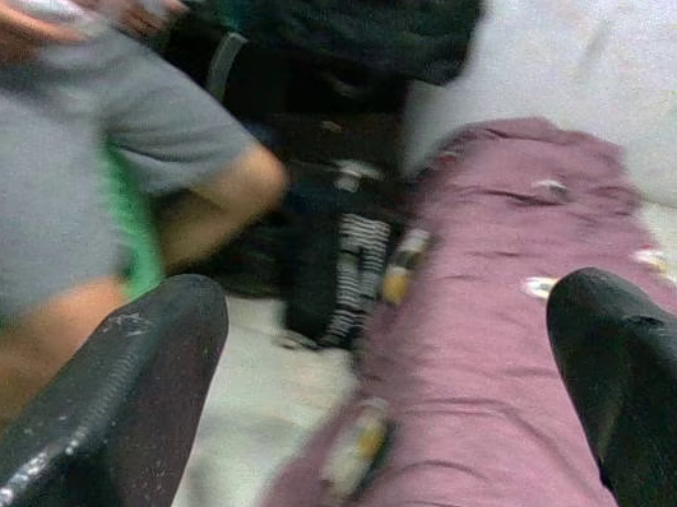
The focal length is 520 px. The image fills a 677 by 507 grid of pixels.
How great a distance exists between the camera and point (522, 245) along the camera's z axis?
3.080ft

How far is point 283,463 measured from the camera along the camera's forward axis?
94.5 cm

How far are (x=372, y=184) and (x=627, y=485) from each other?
3.703 ft

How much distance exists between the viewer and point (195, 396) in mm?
90

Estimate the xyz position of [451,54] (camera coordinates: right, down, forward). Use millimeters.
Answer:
(225, -394, 1033)

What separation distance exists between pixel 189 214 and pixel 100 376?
37.62 inches

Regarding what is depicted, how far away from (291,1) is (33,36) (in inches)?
21.85

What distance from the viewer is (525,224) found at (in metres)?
1.020

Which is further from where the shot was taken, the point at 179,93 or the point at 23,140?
the point at 179,93

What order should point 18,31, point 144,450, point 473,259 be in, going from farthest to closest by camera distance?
point 473,259 → point 18,31 → point 144,450

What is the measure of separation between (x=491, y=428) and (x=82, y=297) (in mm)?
504

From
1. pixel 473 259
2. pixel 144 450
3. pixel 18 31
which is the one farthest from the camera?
pixel 473 259

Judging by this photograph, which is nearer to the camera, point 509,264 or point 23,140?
point 23,140

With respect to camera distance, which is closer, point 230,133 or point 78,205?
point 78,205

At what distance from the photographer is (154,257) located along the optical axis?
3.308 feet

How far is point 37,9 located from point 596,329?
69.8 centimetres

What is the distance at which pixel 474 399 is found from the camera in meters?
0.579

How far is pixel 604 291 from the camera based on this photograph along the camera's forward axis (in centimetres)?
9.1

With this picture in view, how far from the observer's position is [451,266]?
851 millimetres

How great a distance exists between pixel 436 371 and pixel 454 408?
66 millimetres

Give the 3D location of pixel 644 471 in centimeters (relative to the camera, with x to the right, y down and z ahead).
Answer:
(4.3, 3.0, 6.9)

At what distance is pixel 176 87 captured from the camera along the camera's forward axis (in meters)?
0.883

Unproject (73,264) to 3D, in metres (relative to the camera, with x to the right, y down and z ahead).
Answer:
(-0.324, 0.014, 0.642)
